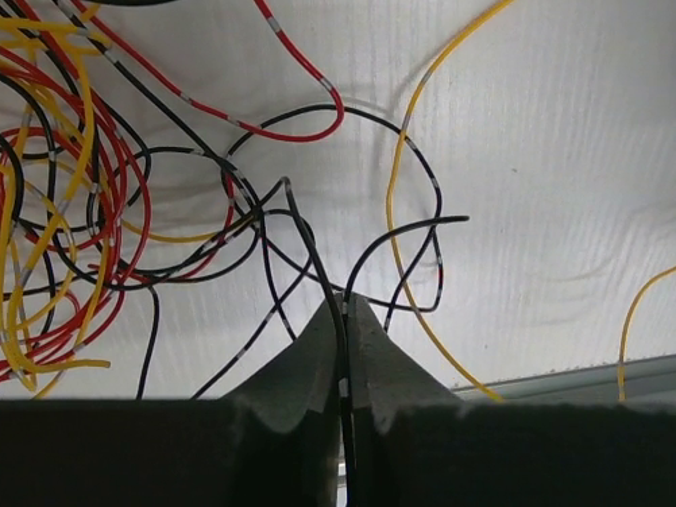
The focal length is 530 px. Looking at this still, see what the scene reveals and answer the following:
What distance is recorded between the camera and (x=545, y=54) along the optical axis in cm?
14.9

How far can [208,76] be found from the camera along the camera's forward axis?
0.138m

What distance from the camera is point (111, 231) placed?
5.72 inches

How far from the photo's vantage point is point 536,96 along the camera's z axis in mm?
156

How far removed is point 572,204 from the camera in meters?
0.181

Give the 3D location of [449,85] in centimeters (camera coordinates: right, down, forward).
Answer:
(3.1, -4.8, 15.0)

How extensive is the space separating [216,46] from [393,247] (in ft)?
0.278

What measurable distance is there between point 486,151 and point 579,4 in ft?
0.155

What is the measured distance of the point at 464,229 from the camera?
18.0 cm

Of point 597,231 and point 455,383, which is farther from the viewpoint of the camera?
point 455,383

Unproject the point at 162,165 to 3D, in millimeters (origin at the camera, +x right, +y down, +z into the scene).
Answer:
(-51, -25, 150)

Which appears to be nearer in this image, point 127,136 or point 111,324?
point 127,136

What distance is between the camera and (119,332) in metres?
0.181

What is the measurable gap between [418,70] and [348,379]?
9.5 cm

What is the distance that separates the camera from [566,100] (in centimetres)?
15.8

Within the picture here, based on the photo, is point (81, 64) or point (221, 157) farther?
point (221, 157)

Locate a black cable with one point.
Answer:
(316, 259)

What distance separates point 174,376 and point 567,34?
0.573ft

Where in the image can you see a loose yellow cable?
(455, 43)
